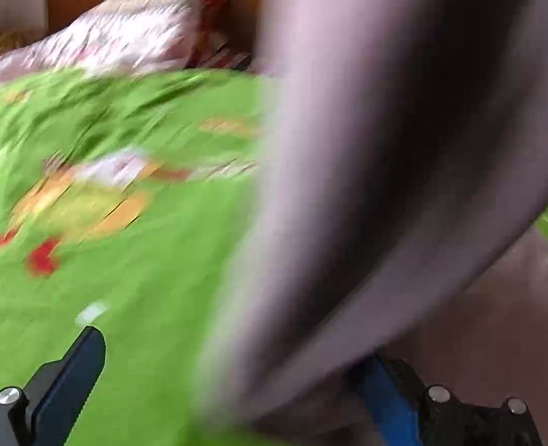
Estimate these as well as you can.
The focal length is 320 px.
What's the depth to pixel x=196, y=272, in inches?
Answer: 7 in
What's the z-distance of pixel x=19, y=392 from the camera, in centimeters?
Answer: 5 cm
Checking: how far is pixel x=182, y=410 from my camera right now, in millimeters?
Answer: 114 mm
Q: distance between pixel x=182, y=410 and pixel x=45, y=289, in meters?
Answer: 0.10 m
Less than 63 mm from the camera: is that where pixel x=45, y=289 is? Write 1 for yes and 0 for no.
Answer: 0
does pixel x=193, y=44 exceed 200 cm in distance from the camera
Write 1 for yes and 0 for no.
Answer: 0
